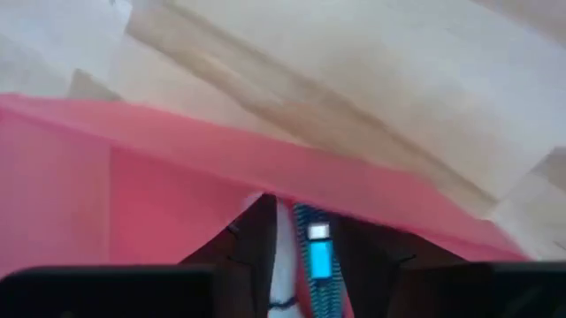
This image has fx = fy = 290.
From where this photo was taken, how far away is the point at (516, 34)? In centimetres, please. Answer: 10.0 centimetres.
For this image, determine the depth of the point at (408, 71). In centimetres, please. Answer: 11.1 centimetres.
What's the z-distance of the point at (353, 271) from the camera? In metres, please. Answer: 0.080 metres.
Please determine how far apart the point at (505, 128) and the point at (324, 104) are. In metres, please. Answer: 0.069 metres.
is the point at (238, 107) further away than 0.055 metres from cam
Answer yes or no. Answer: Yes.
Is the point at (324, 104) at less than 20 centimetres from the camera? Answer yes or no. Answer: Yes.
